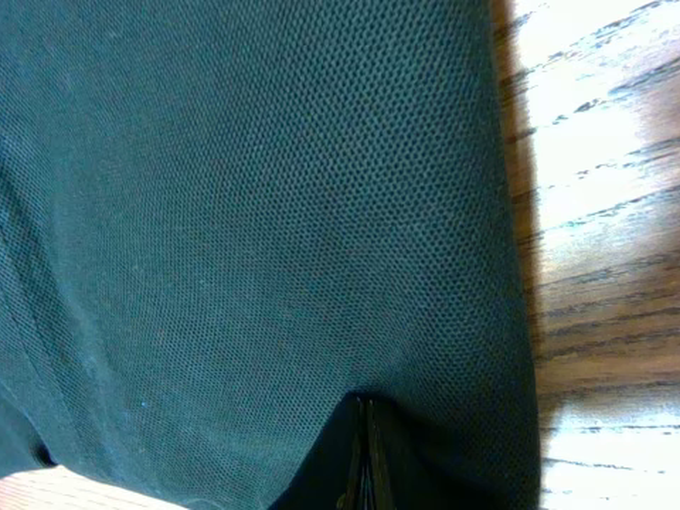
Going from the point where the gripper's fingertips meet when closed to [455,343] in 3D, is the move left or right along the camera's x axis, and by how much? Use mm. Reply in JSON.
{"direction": "right", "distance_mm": 17}

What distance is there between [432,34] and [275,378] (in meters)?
0.082

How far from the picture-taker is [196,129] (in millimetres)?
99

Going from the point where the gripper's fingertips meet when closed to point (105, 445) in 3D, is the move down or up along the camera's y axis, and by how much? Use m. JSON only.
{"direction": "down", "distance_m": 0.035}

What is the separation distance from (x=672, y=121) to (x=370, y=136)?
48 mm

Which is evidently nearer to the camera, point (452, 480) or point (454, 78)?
point (454, 78)

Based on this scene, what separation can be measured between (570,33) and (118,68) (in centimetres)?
9.4

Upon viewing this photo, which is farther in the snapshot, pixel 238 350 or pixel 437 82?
pixel 238 350

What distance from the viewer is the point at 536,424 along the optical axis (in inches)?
3.59

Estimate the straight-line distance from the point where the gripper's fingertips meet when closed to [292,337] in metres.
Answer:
0.024

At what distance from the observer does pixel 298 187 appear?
91 millimetres

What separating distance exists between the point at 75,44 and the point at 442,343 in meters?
0.108

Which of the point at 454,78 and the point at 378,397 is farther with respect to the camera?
the point at 378,397

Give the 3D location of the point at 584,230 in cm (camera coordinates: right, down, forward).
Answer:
(4.3, -0.4, 7.9)

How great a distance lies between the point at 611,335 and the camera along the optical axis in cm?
8.1

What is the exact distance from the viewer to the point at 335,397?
104 mm

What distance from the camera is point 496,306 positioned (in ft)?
0.273

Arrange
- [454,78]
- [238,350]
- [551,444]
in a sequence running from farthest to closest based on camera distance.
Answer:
[238,350], [551,444], [454,78]

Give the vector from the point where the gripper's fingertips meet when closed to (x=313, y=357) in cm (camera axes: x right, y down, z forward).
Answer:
(-1.1, -1.1, 0.9)

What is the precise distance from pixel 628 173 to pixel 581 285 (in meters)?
0.021

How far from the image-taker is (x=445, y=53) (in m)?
0.072

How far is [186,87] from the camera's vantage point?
0.097 meters

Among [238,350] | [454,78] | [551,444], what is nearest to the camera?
[454,78]

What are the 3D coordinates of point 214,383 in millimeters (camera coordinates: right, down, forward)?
(-33, 34, 124)

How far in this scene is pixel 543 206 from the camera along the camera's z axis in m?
0.082

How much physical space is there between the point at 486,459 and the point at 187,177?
0.088 metres

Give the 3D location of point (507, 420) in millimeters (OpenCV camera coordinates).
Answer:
(33, 32, 88)
